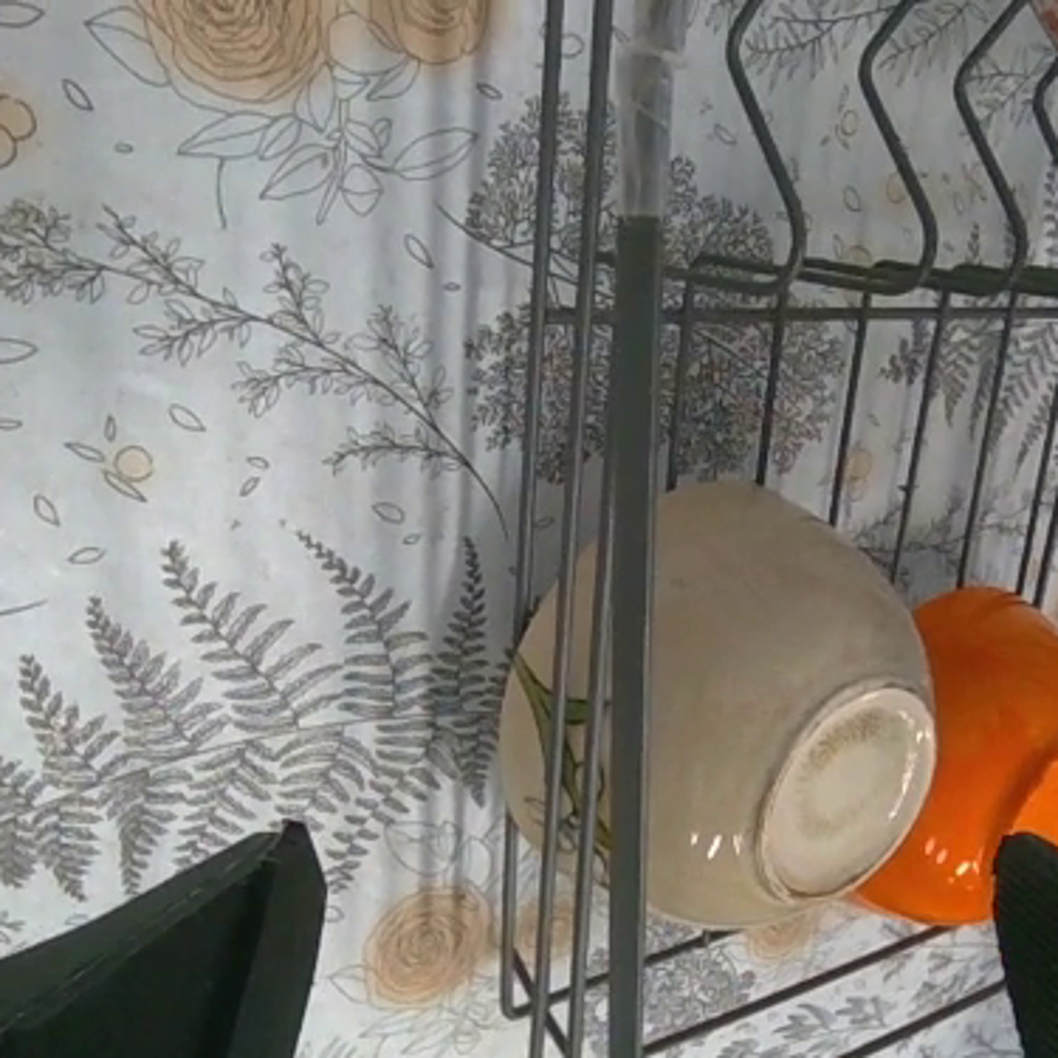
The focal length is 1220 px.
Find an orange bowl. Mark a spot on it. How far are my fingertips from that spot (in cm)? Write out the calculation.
Where the fingertips would meet: pixel (648, 843), depth ≈ 14.9 cm
Orange bowl: pixel (1031, 777), depth ≈ 35.2 cm
Forward = object depth - fingertip depth = 35.2 - 14.9 = 20.3 cm
Right of the fingertips ≈ 10.8 cm
Down from the fingertips ≈ 0.6 cm
Straight-line distance = sqrt(forward^2 + right^2 + down^2) = sqrt(20.3^2 + 10.8^2 + 0.6^2) = 23.0 cm
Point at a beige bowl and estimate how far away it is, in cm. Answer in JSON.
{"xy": [788, 655], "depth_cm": 26.6}
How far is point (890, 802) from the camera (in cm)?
30.1
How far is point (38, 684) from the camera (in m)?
0.255
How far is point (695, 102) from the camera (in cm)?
29.4
